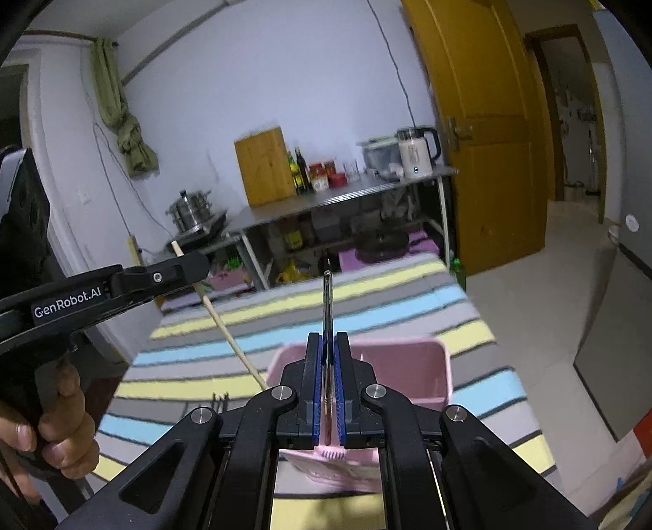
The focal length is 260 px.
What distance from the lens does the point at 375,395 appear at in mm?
73

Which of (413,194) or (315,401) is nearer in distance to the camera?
(315,401)

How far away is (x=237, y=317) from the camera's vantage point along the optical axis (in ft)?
1.81

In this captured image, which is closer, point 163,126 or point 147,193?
point 163,126

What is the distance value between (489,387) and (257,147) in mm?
1556

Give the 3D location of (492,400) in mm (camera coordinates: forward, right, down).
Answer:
(226, 196, 156)

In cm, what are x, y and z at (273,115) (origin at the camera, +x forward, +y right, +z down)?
(135.1, -31.4, -90.4)

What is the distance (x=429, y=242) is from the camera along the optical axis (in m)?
1.35

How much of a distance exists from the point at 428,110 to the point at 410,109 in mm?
124

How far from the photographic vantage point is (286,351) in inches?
8.98

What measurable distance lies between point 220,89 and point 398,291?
1.59m

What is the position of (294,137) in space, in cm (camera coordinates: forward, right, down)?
(141.9, -18.9, -76.5)

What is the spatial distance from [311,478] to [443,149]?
4.822ft

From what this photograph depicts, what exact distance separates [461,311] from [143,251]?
165.6 centimetres

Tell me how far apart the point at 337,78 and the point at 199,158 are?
1.00 m

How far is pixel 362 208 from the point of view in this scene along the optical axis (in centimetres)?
154.9

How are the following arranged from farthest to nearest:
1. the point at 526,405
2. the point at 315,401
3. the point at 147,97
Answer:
the point at 147,97, the point at 526,405, the point at 315,401

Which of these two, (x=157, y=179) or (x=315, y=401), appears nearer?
(x=315, y=401)

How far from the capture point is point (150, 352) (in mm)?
510

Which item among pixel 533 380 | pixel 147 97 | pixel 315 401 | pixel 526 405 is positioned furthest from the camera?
pixel 147 97

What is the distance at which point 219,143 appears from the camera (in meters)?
1.40

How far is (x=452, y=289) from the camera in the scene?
42.7cm

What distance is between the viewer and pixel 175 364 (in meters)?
0.45
